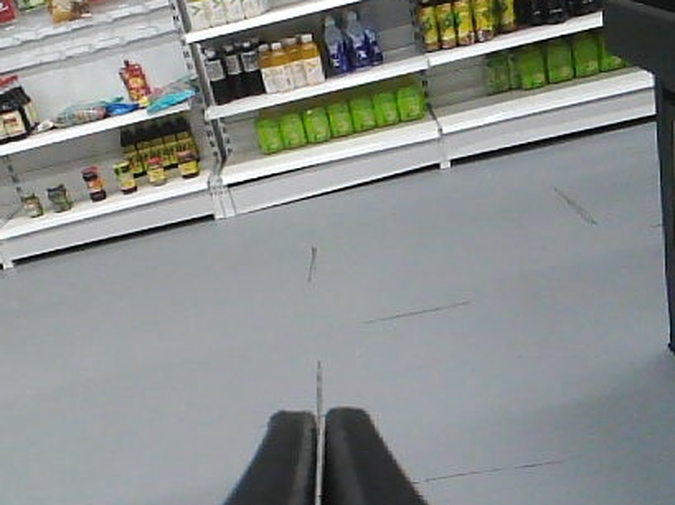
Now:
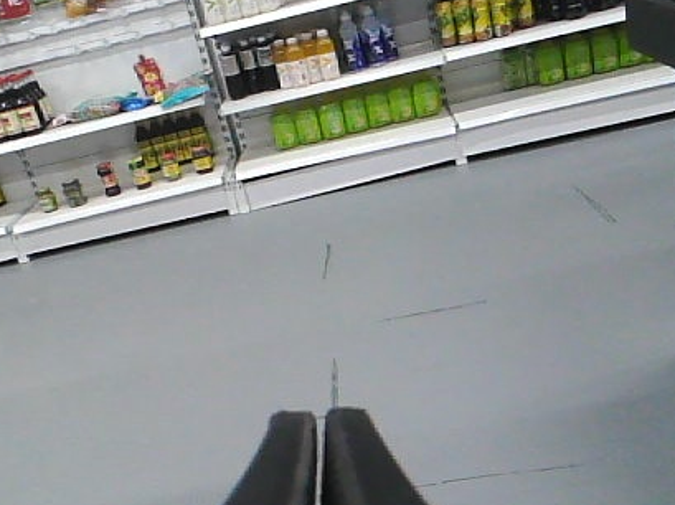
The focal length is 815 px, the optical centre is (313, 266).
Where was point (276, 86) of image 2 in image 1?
[261, 91]
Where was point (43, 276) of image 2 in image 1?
[29, 281]
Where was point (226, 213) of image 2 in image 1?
[212, 217]
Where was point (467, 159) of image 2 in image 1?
[451, 162]
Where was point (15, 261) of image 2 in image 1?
[0, 267]
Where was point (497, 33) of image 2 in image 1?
[479, 38]
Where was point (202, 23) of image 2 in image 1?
[187, 29]
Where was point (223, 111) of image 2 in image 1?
[209, 116]
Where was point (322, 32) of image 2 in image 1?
[307, 37]
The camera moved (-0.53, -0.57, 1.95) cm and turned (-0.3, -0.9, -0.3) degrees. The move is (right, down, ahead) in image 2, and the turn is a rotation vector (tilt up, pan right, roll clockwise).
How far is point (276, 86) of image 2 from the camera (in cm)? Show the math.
Match in image 1: (261, 91)
Lens distortion: small
Without the rotation = (261, 91) rotated by (0.3, 0.9, 0.3) degrees = (275, 86)
Shift in x = 275 - 276 = -1 px, too small to triangulate
Estimated depth ~ 326.8 cm
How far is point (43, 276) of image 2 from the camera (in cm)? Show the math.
Match in image 1: (29, 281)
Lens distortion: small
Without the rotation = (29, 281) rotated by (0.3, 0.9, 0.3) degrees = (43, 275)
Shift in y = 275 - 276 = -1 px, too small to triangulate
Estimated depth ~ 316.0 cm
